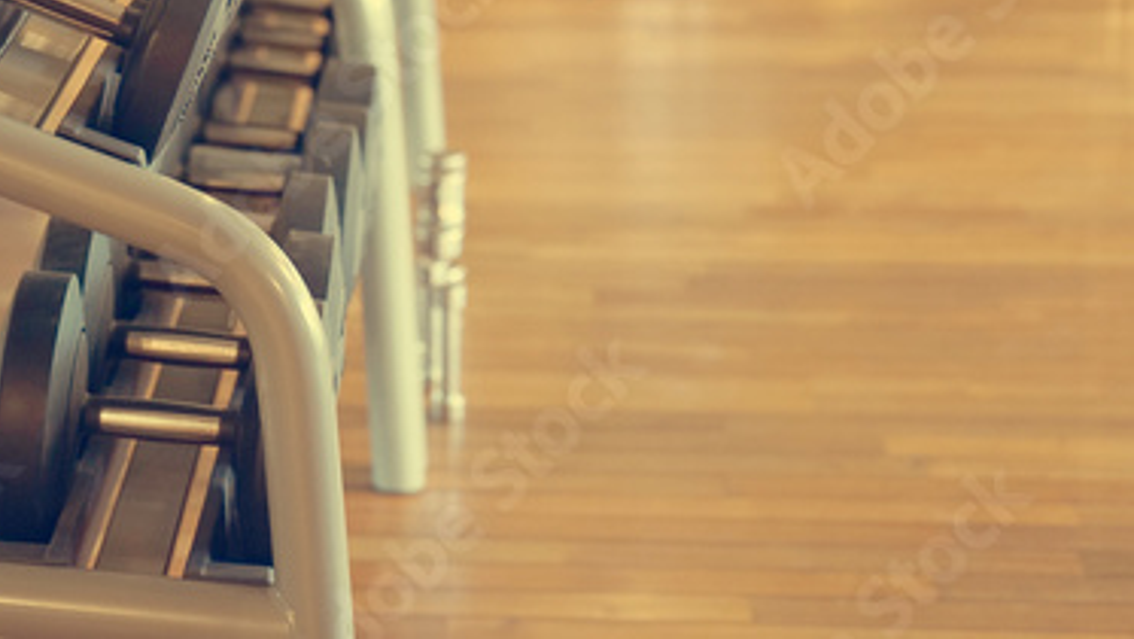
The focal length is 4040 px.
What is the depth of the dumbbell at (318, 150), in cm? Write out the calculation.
Edge pixels: (352, 66), (352, 286)
True span: about 22.9 cm
Apparent span = 286 - 66 = 220 px
Depth = focal length * true span / apparent span = 4040 * 22.9 / 220 = 420.5 cm
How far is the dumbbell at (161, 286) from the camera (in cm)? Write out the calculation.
Edge pixels: (38, 268), (343, 271)
True span: about 27.2 cm
Apparent span = sqrt((343 - 38)^2 + (271 - 268)^2) = 305 px
Depth = focal length * true span / apparent span = 4040 * 27.2 / 305 = 360.3 cm
